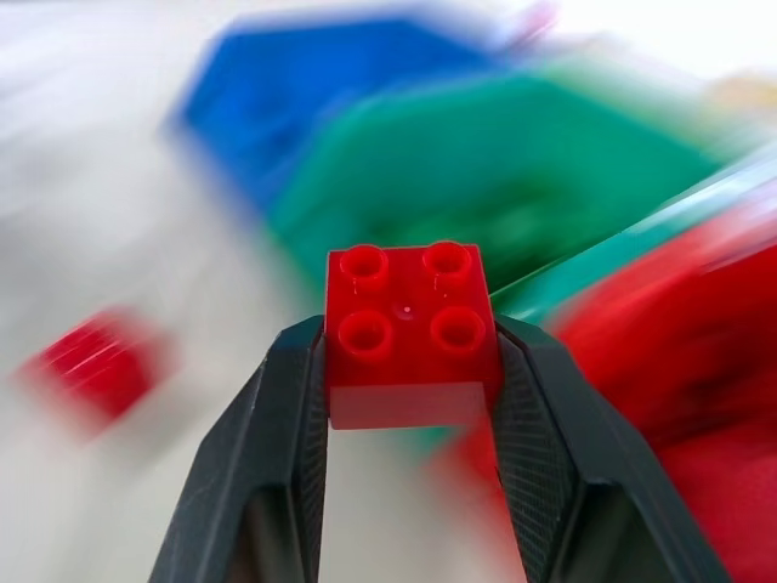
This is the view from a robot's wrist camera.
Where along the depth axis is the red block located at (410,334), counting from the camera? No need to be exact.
The camera is 9 cm from the red block located at (410,334).

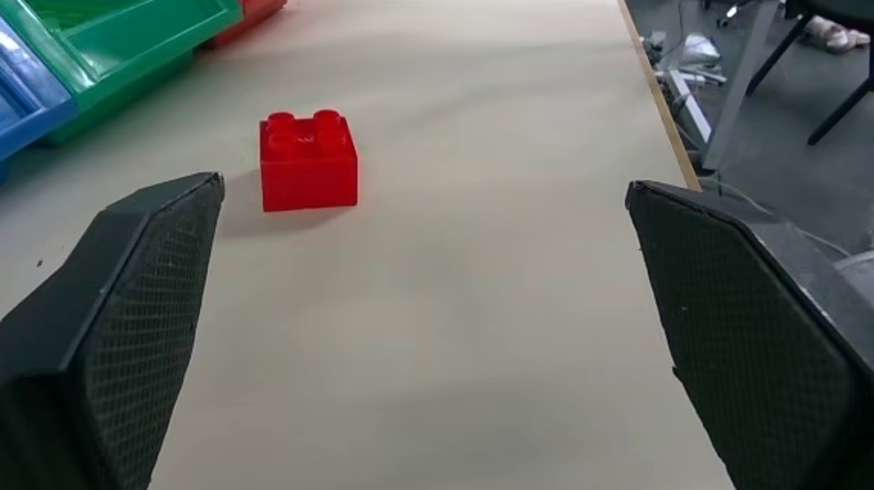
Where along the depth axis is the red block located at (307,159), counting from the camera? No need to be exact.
The camera is 20 cm from the red block located at (307,159).

